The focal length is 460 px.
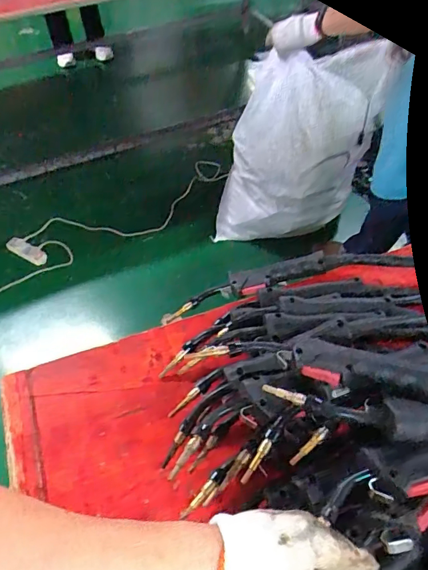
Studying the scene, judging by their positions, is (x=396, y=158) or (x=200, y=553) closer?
(x=200, y=553)

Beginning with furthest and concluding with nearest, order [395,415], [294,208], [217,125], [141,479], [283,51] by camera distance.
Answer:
[217,125] > [294,208] > [283,51] > [141,479] > [395,415]

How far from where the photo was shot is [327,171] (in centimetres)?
146.8

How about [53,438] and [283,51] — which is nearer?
[53,438]

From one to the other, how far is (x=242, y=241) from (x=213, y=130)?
2.004 feet

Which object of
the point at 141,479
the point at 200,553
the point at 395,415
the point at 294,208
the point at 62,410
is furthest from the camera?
the point at 294,208

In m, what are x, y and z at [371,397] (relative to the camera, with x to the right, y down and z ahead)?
(0.155, 0.111, 0.449)

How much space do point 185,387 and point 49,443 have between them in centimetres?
18.2

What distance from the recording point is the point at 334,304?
0.602 metres

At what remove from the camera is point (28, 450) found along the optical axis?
0.550 m

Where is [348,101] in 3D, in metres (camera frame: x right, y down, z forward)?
(0.369, -0.503, 1.249)

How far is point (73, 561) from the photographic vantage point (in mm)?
272

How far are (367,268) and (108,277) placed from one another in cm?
137.1

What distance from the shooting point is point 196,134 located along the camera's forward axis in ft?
6.832

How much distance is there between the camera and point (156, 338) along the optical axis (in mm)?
649

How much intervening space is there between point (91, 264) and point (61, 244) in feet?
0.520

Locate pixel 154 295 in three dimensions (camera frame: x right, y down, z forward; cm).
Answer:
(-25.5, 4.6, 197.2)

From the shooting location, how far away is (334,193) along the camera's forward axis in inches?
62.54

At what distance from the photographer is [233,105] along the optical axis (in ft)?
6.452

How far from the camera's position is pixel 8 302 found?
180.3 cm

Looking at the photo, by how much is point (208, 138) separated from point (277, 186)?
0.710 metres

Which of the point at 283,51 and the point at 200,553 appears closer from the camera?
the point at 200,553

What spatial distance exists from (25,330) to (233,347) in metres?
1.417
